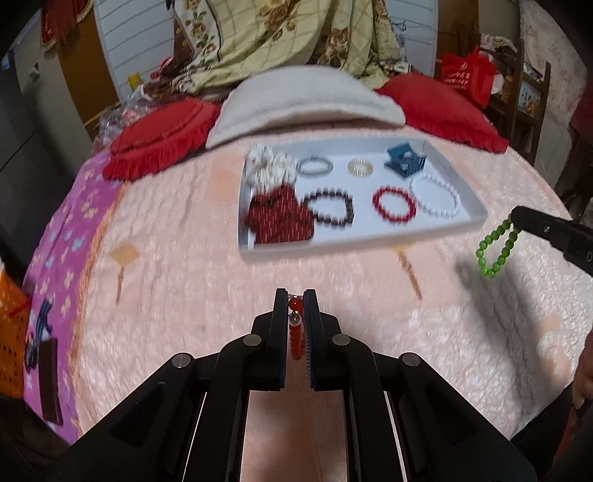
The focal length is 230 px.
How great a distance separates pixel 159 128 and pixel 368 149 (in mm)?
446

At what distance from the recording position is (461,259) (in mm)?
231

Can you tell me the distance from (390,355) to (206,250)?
0.242 meters

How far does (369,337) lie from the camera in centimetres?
19.6

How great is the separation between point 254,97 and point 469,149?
0.506 metres

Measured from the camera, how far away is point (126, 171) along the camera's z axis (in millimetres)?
409

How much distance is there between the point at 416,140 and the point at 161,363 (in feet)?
1.704

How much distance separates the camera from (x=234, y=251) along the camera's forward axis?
0.271 meters

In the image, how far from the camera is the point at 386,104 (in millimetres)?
395

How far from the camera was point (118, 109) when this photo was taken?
61.0 cm

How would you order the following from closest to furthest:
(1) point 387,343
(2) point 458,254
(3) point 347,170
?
(1) point 387,343
(2) point 458,254
(3) point 347,170

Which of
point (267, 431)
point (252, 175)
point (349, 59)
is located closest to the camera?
point (267, 431)

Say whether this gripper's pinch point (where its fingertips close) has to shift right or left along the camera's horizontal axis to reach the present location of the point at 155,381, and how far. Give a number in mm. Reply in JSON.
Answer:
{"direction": "left", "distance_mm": 42}

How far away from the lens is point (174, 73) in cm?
69.0

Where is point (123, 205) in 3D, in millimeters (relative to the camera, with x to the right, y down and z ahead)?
(-347, -77, 369)

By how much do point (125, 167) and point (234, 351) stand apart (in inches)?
21.67

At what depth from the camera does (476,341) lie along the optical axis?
16.9 cm

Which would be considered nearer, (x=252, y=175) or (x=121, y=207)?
(x=252, y=175)

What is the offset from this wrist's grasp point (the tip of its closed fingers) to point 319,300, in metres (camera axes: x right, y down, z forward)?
(0.027, 0.023, 0.095)

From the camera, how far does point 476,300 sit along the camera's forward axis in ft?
0.644

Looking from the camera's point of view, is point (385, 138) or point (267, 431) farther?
point (385, 138)

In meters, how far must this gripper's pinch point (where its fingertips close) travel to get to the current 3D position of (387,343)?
0.124

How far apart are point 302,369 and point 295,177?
0.258 m

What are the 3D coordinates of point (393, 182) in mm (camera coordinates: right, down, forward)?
(153, -92, 319)

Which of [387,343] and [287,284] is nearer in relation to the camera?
[387,343]

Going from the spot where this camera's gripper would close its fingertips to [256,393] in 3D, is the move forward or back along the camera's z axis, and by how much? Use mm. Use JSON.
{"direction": "forward", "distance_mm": 43}

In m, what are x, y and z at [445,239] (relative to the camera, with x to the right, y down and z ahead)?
(0.200, -0.005, 0.252)
